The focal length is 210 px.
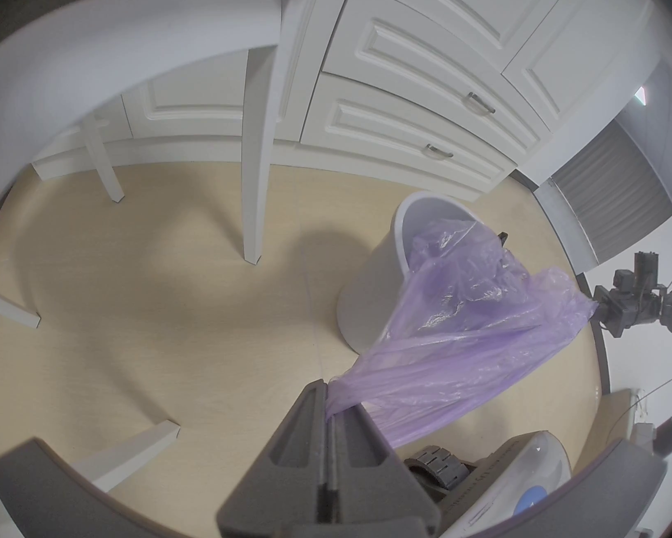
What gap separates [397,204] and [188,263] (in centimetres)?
57.4

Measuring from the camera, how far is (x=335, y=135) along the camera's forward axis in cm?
47.3

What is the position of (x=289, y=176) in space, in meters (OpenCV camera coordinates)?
(-0.120, -0.244, 0.528)

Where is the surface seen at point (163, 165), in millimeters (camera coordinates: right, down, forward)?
(-434, -267, 410)

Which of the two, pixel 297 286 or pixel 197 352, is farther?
pixel 297 286

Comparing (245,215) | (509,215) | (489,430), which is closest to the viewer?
(245,215)

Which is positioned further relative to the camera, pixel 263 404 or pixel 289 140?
pixel 289 140

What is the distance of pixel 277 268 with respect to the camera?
16.02 inches

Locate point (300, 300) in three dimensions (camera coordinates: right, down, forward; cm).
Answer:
(-6.7, 5.8, 39.5)

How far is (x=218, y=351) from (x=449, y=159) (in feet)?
2.602

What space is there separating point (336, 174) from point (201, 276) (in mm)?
454

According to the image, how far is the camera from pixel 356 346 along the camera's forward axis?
36.4cm

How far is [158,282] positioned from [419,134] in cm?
69.6

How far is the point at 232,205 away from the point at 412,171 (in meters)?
0.545

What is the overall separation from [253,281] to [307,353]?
165 millimetres

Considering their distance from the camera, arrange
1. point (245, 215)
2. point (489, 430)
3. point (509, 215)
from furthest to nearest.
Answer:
point (509, 215) > point (489, 430) > point (245, 215)

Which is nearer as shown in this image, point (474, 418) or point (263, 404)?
point (263, 404)

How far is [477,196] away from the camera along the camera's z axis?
808 millimetres

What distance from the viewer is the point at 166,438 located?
169 mm

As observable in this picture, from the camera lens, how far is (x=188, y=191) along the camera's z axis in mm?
408

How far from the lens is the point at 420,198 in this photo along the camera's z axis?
0.254 m

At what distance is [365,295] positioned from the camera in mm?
281

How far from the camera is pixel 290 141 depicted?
471 millimetres
